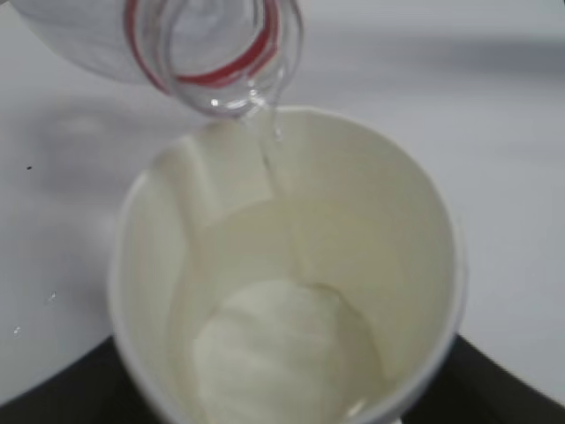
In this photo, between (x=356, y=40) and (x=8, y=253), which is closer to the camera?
(x=8, y=253)

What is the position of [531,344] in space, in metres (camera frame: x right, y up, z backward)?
(0.103, -0.061, -0.180)

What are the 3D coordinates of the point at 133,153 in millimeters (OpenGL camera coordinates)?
(-94, 28, -275)

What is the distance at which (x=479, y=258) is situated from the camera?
0.688 ft

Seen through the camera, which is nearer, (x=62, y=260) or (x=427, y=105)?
(x=62, y=260)

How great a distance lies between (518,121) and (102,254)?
256 mm

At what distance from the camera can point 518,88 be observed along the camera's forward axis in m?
0.29

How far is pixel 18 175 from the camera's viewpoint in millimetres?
269

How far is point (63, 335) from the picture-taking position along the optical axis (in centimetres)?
19.4

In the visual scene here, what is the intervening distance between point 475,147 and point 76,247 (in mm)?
231

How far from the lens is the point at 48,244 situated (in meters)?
0.23

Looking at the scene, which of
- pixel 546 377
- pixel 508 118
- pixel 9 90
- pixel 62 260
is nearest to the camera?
pixel 546 377

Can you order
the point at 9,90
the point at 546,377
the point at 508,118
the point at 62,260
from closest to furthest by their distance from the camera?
the point at 546,377 < the point at 62,260 < the point at 508,118 < the point at 9,90

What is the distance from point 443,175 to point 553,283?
7.7cm

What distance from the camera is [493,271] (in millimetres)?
204

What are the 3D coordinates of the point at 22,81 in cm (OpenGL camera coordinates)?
(-20.3, 9.0, -34.2)

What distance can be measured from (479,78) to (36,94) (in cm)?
32.2

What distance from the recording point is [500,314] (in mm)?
190

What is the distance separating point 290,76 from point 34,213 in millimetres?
188

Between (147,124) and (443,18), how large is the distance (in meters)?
0.25

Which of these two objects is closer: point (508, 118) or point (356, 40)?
point (508, 118)

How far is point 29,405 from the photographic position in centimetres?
6.4

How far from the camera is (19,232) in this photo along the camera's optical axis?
0.777 feet
